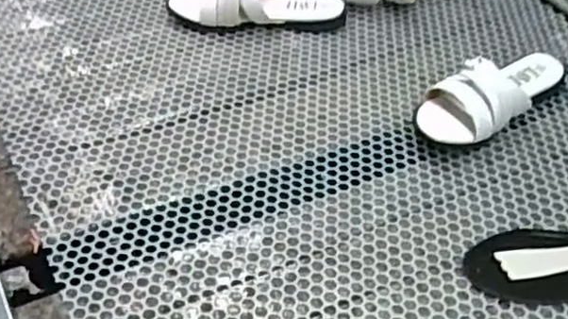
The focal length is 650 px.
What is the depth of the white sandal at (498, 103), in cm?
80.4
